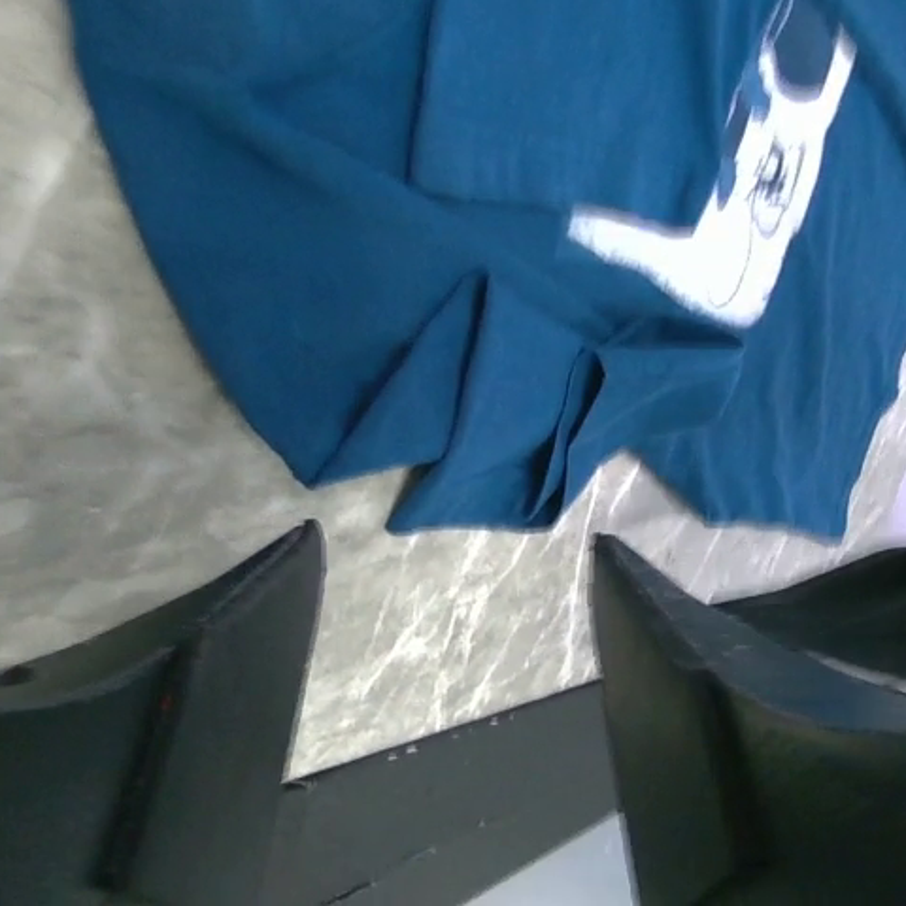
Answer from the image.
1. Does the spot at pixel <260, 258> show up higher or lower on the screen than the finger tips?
higher
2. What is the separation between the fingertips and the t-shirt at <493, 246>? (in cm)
14.4 cm
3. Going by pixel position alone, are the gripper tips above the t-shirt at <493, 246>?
no
